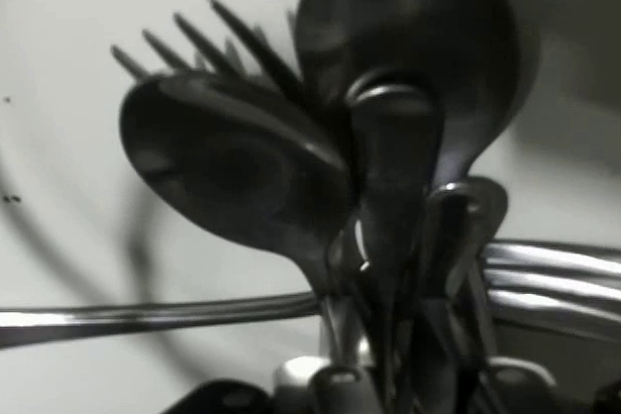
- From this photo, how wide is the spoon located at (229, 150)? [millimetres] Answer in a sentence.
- Width-wise, the spoon located at (229, 150) comes in at 32 mm.
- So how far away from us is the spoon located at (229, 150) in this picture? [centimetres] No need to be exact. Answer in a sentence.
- The depth of the spoon located at (229, 150) is 15 cm.
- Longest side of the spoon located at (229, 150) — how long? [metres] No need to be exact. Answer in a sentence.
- A ruler laid along the spoon located at (229, 150) would read about 0.05 m.
